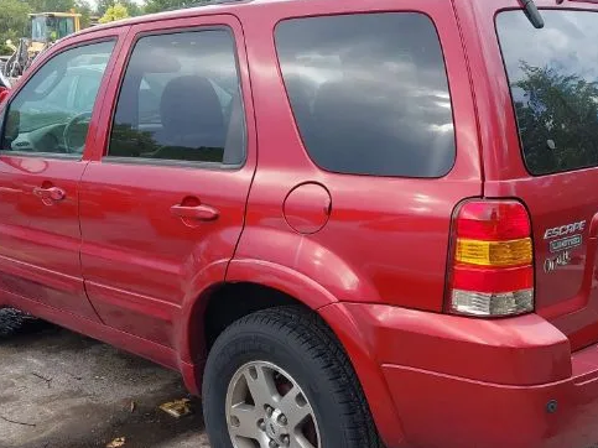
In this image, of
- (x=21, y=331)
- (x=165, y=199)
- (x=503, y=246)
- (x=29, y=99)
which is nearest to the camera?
(x=503, y=246)

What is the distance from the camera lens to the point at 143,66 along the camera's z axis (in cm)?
361

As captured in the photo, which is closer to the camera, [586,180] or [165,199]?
[586,180]

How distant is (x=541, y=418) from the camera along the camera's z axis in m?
2.34

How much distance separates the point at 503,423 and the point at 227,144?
144cm

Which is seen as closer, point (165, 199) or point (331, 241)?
point (331, 241)

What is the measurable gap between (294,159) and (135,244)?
935 mm

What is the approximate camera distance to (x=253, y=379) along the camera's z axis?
9.82 feet

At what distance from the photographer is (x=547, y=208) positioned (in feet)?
8.02

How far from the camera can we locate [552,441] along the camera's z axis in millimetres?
2399

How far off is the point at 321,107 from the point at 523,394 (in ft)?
3.82

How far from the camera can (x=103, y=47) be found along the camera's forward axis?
3864 millimetres

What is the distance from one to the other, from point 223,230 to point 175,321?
53 cm

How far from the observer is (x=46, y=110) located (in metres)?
4.15

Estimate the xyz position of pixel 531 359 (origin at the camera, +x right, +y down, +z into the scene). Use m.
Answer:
(0.66, 0.38, 2.31)

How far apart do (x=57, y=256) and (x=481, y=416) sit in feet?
7.55

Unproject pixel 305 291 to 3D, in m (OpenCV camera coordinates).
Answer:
(0.02, 0.22, 2.68)

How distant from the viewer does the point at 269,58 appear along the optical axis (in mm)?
3009

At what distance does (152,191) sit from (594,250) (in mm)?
1701

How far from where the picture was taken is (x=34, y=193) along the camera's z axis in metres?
3.99

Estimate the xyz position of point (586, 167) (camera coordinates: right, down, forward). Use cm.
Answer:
(91, -18, 261)

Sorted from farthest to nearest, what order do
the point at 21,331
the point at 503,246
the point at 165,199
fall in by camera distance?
the point at 21,331 → the point at 165,199 → the point at 503,246
